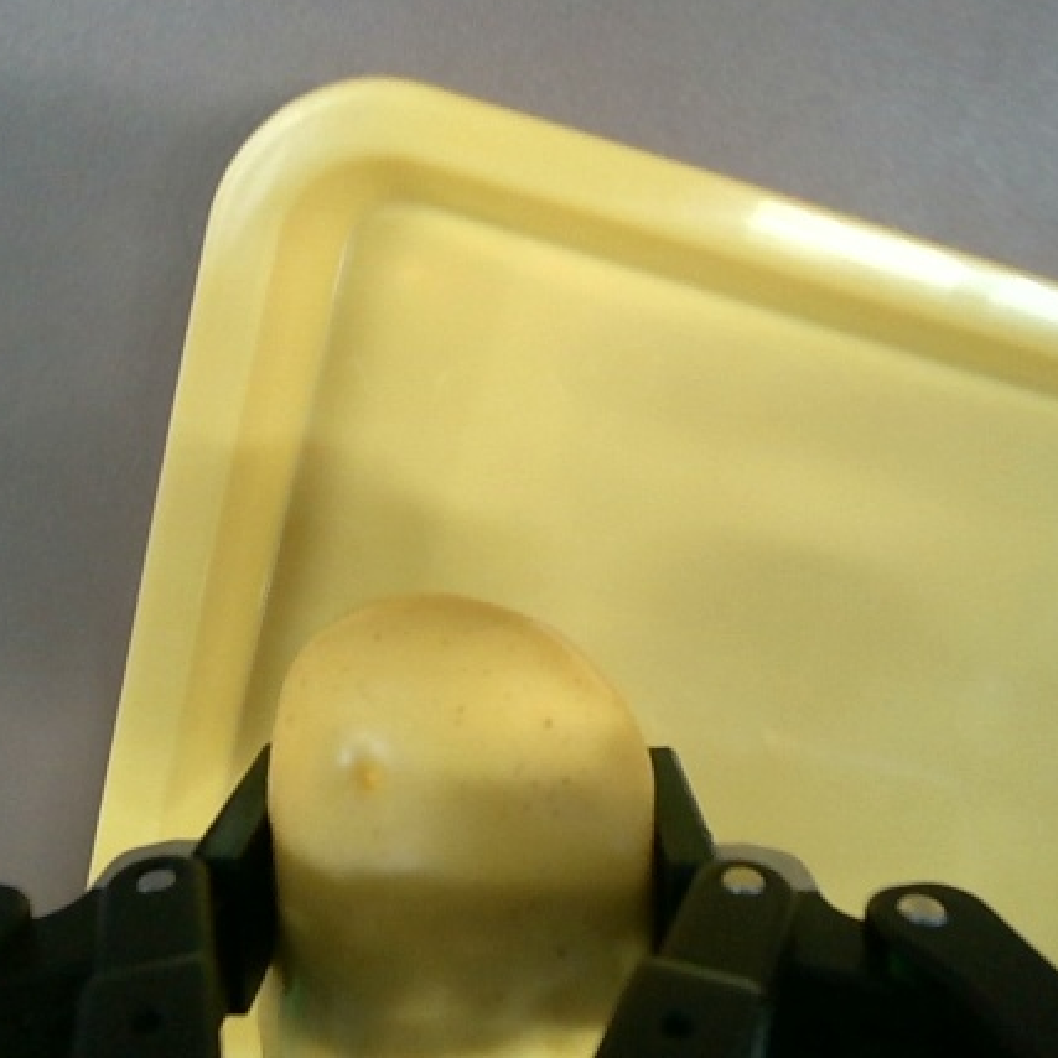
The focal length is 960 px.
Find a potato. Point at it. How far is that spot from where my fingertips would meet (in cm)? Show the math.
Where the fingertips would meet: at (470, 836), depth ≈ 16.4 cm
Potato: at (454, 794), depth ≈ 12.4 cm
Ahead = object depth − fingertip depth = 12.4 − 16.4 = -4.0 cm
Right of the fingertips ≈ 0.1 cm
Down from the fingertips ≈ -2.1 cm
Straight-line distance = √(ahead² + right² + down²) = √((-4.0)² + 0.1² + (-2.1)²) = 4.5 cm
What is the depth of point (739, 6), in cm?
20.6
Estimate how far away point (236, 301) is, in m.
0.211
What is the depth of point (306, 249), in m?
0.214
